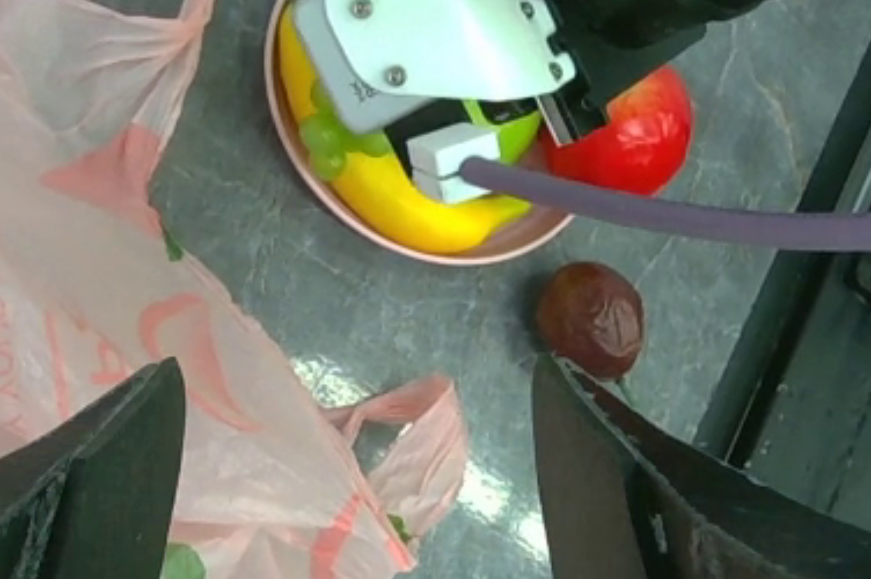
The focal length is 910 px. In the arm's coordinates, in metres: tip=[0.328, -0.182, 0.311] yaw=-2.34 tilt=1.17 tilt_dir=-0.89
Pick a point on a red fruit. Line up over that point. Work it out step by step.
Red fruit: pixel (591, 311)
Going straight down, the gripper lands at: (235, 448)
Error right in the picture ≈ 0.192 m
Error up in the picture ≈ 0.079 m
Picture right, in the arm's axes = (cos(yaw), sin(yaw)) = (cos(-2.34), sin(-2.34)) = (-0.696, -0.718)
Picture up, in the arm's axes = (-sin(yaw), cos(yaw)) = (0.718, -0.696)
Move = error right × picture right + error up × picture up = 0.192 × (-0.696, -0.718) + 0.079 × (0.718, -0.696) = (-0.077, -0.193) m
Target = tip + move = (0.328, -0.182) + (-0.077, -0.193) = (0.251, -0.375) m
Distance to move = √((-0.077)² + (-0.193)²) = 0.208 m
Lined up before the move (within 0.02 m)? 0.208 ≥ 0.02, so no
